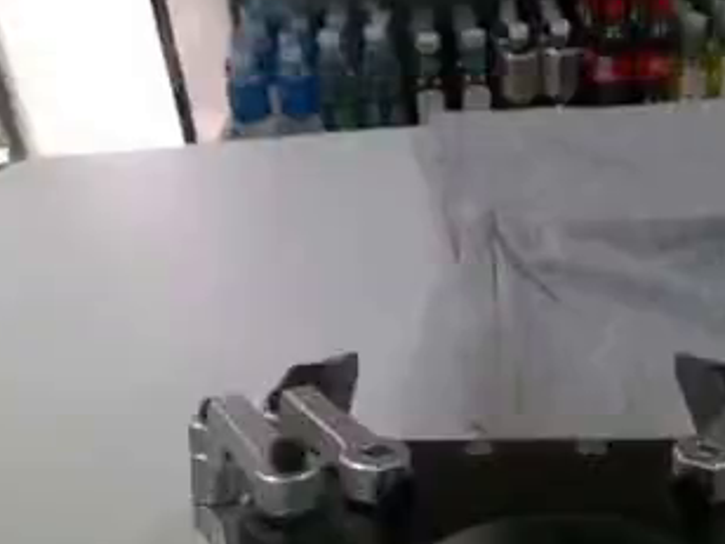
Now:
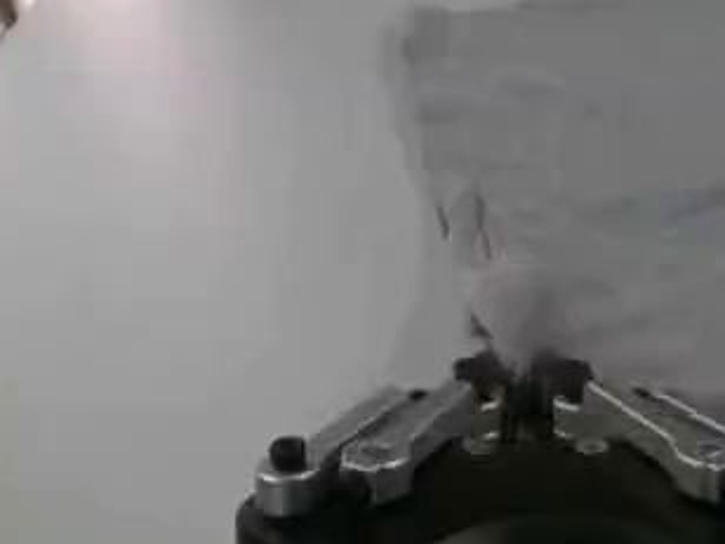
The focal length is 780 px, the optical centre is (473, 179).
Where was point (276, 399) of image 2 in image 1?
out of view
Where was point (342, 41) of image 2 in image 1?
[408, 349]
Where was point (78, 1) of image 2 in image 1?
[14, 222]
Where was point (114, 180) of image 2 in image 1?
out of view
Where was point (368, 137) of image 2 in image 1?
out of view
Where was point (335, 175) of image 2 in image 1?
out of view
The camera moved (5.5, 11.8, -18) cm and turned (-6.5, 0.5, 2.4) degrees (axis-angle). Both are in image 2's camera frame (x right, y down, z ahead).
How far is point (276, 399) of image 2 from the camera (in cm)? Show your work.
Same point in image 1: out of view, so can't triangulate
Depth by eye ≈ 26.3 cm
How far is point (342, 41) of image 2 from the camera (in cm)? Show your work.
Same point in image 1: (408, 349)
Lens distortion: small
With the camera's turn undone = (408, 349) rotated by (6.5, -0.5, -2.4) degrees = (408, 261)
Shift in y = 261 − 41 = 220 px
Pixels from centre = 261 − 179 = 82 px
Depth = (focal length × move down − pixels from centre × move ahead) ÷ shift = (780 × 11.8 − 82 × (-18)) ÷ 220 = (9204 − (-1476)) ÷ 220 = 10680 ÷ 220 = 48.5 cm
